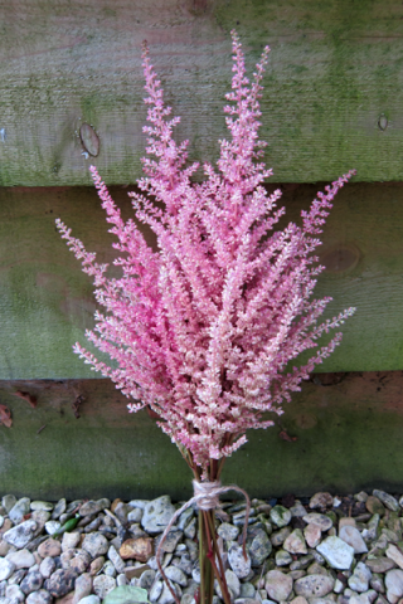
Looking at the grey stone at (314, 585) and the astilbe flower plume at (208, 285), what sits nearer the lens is the astilbe flower plume.
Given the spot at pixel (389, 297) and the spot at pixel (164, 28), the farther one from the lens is the spot at pixel (389, 297).
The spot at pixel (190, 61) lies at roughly 44.0 centimeters from the camera.
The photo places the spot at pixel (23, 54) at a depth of 43.9 centimeters.
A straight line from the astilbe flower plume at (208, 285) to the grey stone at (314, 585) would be 31.0 centimeters long.
